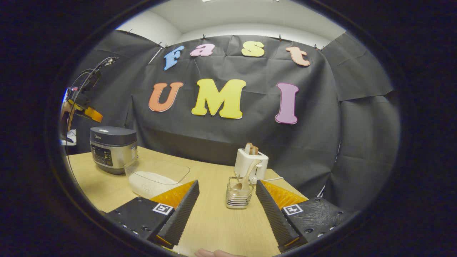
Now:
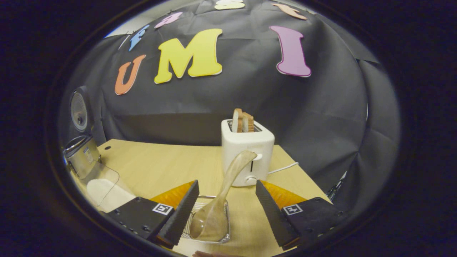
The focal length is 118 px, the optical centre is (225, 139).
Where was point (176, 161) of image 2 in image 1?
[202, 170]
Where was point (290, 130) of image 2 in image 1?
[280, 158]
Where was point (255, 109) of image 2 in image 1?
[259, 144]
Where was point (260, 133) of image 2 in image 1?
[261, 156]
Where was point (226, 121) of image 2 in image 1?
[241, 149]
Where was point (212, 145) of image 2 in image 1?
[226, 165]
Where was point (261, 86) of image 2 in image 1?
[264, 130]
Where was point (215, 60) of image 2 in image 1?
[238, 108]
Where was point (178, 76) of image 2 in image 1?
[212, 114]
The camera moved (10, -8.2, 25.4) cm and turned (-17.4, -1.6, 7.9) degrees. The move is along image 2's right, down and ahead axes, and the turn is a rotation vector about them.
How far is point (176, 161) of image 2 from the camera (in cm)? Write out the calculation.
Match in image 1: (202, 170)
Lens distortion: too large to triangulate
Depth by eye ~ 43.6 cm
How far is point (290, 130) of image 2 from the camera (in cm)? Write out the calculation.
Match in image 1: (280, 158)
Lens distortion: too large to triangulate
Depth by eye ~ 48.3 cm
